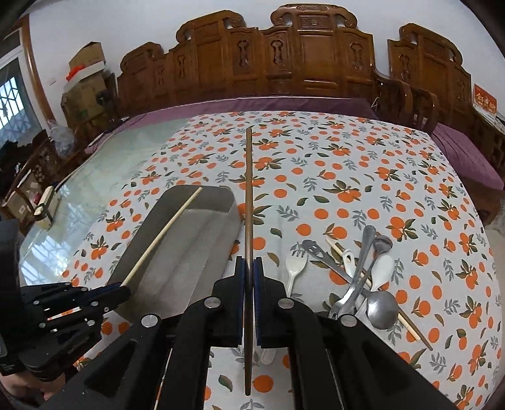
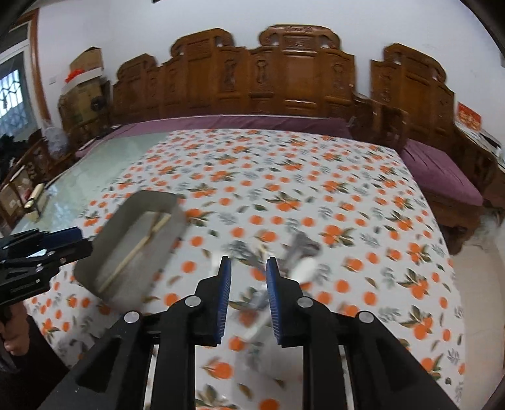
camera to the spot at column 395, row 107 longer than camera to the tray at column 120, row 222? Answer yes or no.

Yes.

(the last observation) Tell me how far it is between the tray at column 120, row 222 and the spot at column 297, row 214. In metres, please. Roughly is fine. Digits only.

0.32

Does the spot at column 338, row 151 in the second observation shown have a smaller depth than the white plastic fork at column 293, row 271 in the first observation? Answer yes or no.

No.

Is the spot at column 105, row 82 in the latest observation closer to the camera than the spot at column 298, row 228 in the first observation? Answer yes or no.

No.

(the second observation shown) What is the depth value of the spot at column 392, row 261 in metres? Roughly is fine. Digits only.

0.25

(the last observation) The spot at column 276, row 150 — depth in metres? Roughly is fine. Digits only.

0.54

